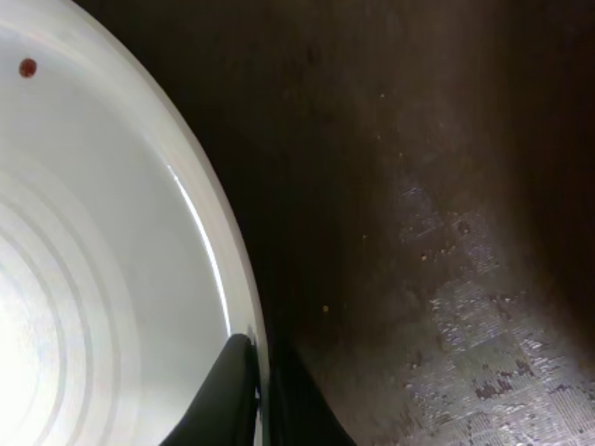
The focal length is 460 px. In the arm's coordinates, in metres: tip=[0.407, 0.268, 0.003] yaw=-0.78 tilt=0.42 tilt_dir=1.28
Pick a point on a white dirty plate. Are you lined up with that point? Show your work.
White dirty plate: pixel (37, 296)
Where the gripper would land: (267, 341)
Gap right in the image ≈ -0.059 m
Gap up in the image ≈ 0.007 m
Image right, in the arm's axes = (cos(yaw), sin(yaw)) = (cos(-0.78), sin(-0.78)) = (0.711, -0.703)
Image up, in the arm's axes = (-sin(yaw), cos(yaw)) = (0.703, 0.711)
Move = gap right * image right + gap up * image up = -0.059 * (0.711, -0.703) + 0.007 * (0.703, 0.711) = (-0.037, 0.046) m
Target = tip + move = (0.407, 0.268) + (-0.037, 0.046) = (0.370, 0.314) m
Distance to move = sqrt((-0.037)^2 + 0.046^2) = 0.059 m
Lined up (within 0.02 m)? 0.059 >= 0.02, so no
